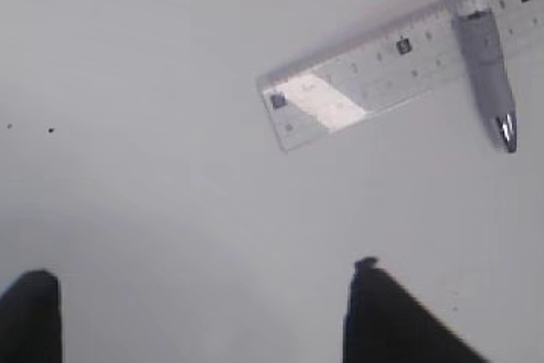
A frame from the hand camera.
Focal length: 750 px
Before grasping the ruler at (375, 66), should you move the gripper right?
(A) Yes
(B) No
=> (A) Yes
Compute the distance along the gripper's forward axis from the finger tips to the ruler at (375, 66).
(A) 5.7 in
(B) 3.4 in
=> (A) 5.7 in
